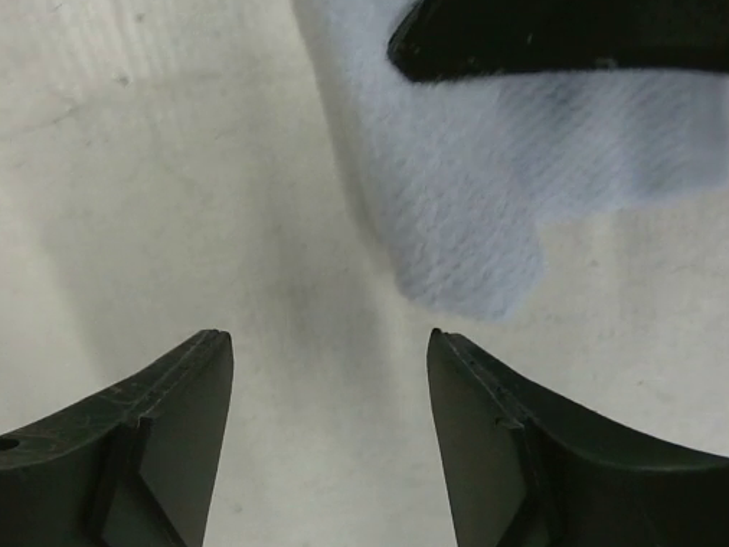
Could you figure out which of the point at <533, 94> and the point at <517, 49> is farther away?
the point at <533, 94>
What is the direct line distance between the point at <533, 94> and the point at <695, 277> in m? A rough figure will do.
approximately 0.11m
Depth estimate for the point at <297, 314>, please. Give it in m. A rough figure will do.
approximately 0.23m
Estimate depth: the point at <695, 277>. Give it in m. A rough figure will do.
approximately 0.25m
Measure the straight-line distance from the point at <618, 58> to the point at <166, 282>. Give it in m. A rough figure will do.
approximately 0.17m
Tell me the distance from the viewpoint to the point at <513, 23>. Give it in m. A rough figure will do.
approximately 0.14m
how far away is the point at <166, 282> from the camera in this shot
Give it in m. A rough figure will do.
approximately 0.21m
